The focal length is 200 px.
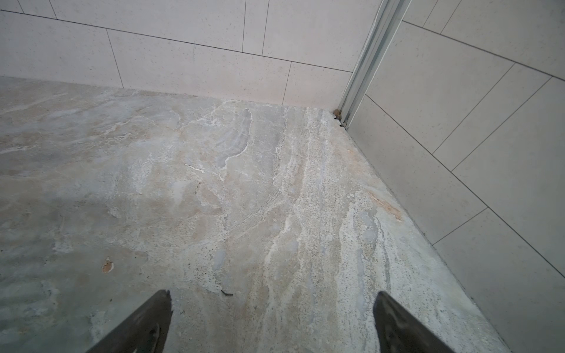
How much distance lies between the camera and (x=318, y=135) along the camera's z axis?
36.6 cm

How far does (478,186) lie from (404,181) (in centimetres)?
9.5

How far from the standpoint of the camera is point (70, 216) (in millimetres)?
178

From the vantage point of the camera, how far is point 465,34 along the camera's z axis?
24.1 centimetres

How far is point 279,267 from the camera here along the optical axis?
0.605ft

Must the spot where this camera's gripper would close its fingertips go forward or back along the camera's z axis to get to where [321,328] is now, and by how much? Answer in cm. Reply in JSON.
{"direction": "forward", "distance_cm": 6.5}

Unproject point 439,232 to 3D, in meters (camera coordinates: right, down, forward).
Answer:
(0.230, 0.061, 0.274)

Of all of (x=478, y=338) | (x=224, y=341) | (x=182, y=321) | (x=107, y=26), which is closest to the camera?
(x=182, y=321)

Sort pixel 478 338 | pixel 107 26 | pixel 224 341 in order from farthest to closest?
pixel 107 26 > pixel 478 338 > pixel 224 341

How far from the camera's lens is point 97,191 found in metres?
0.199

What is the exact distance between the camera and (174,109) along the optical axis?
32.7 cm

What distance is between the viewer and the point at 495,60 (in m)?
0.216

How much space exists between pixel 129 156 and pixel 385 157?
1.302ft

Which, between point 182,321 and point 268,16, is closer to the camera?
point 182,321

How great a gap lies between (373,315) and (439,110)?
1.001ft

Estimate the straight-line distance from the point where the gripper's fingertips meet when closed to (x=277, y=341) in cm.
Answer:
7.9

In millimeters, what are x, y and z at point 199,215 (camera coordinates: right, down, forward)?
(-77, 29, 203)

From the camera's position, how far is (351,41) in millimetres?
387

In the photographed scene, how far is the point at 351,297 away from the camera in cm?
18.0

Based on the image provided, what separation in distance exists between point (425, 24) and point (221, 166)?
13.76 inches

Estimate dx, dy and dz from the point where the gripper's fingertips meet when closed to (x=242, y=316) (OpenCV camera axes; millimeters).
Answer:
(-23, 45, 59)

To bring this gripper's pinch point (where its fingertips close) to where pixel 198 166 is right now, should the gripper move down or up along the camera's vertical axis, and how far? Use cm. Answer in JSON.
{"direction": "up", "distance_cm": 7.3}

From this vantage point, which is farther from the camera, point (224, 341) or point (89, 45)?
point (89, 45)

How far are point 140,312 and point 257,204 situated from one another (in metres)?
0.161

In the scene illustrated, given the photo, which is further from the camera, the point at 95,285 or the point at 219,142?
the point at 219,142

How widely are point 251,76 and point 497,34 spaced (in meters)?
0.335

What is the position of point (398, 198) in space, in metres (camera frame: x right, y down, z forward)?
(0.209, 0.021, 0.334)
